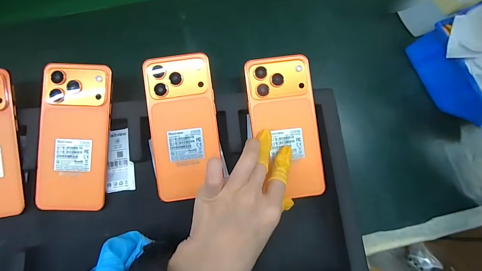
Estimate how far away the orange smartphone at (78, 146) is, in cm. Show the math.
Edge pixels: (79, 64), (68, 211)
True span parallel to the image plane ≈ 16.7 cm
Apparent span = √((79 − 68)² + (211 − 64)²) = 147 px
Focal length ≈ 260 px
Distance from the camera = focal length × true span / apparent span = 260 × 16.7 / 147 = 29.5 cm
